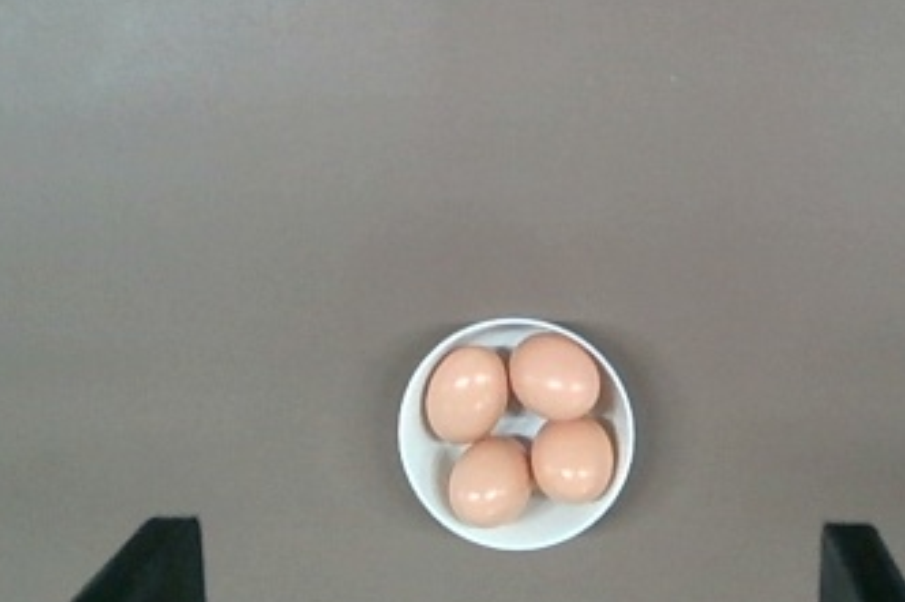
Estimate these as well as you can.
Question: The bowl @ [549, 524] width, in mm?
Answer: 121 mm

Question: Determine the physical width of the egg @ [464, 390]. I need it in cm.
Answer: 4.1 cm

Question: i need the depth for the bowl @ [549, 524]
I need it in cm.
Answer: 53.6 cm

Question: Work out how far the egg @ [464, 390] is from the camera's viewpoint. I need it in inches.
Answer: 20.6 in

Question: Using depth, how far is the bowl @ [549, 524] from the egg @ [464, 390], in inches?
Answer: 3.3 in

